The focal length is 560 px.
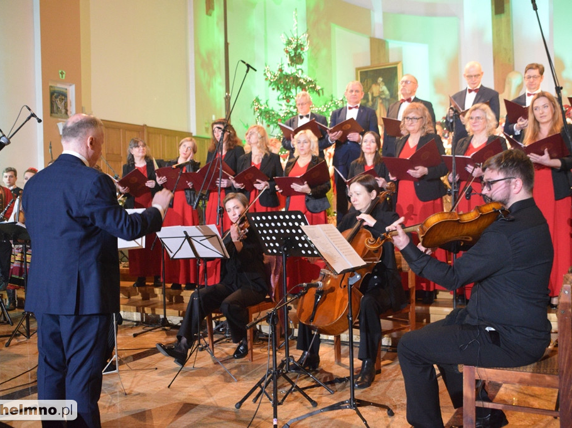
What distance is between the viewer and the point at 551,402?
3604 mm

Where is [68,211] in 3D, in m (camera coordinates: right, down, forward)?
(-1.03, -0.01, 2.63)

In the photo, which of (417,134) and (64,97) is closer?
(417,134)

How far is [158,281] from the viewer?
6.79m

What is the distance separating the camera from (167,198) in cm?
283

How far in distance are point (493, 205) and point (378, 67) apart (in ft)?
33.8

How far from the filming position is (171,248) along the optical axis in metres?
4.53

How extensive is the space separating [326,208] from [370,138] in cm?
86

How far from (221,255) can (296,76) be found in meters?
8.31

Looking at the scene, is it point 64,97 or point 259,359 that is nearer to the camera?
point 259,359

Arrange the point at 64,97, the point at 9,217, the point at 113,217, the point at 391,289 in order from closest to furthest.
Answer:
the point at 113,217 → the point at 391,289 → the point at 9,217 → the point at 64,97

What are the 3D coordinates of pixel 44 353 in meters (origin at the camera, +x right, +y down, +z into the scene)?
(-1.17, 0.67, 2.69)

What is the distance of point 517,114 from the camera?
502 centimetres

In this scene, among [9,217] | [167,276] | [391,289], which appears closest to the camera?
[391,289]

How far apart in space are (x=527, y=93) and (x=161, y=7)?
31.0 feet

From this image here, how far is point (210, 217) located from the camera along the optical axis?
20.4 ft

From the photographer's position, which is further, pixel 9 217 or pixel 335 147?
pixel 9 217

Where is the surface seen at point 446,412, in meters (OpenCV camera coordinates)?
(0.98, 1.22, 3.45)

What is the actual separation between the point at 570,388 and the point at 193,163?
15.3 feet

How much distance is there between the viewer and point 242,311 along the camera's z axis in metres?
4.61

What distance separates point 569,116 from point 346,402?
3490mm

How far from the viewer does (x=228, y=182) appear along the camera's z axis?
591 cm

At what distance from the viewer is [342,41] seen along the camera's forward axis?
13.2 meters
